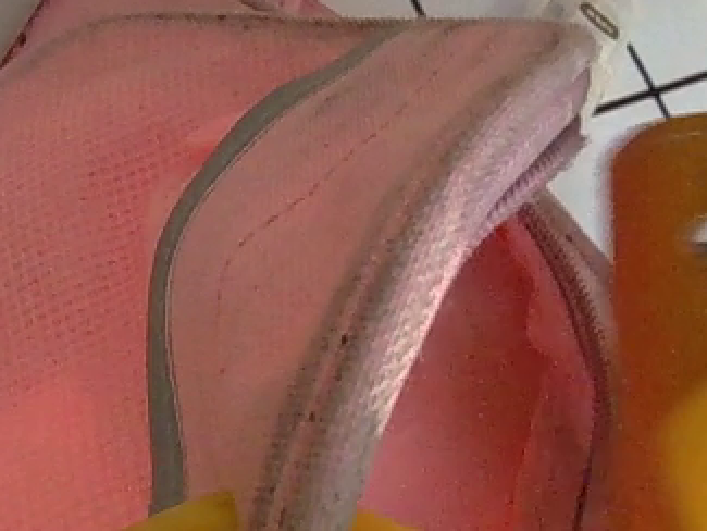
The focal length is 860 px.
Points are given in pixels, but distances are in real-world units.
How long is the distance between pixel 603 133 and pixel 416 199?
32.6 cm

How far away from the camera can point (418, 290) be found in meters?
0.079

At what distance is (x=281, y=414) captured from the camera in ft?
0.258

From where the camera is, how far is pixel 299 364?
0.263ft

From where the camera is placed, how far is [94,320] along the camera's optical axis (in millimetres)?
183

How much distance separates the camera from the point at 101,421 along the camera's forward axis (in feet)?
0.582

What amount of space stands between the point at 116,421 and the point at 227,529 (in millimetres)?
103

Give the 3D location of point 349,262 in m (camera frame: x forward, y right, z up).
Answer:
(0.084, -0.001, 0.000)

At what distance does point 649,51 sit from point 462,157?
1.190 ft

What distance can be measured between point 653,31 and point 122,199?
0.313m

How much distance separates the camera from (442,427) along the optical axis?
20.4 centimetres

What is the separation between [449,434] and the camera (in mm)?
204

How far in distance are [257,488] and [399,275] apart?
2.3 cm

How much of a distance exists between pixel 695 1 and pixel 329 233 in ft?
1.328

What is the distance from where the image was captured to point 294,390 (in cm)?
7.8

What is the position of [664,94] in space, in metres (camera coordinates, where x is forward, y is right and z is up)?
(0.409, 0.141, 0.078)

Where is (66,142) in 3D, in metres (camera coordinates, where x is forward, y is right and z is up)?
(0.198, -0.068, 0.029)

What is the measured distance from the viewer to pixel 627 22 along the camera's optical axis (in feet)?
1.352
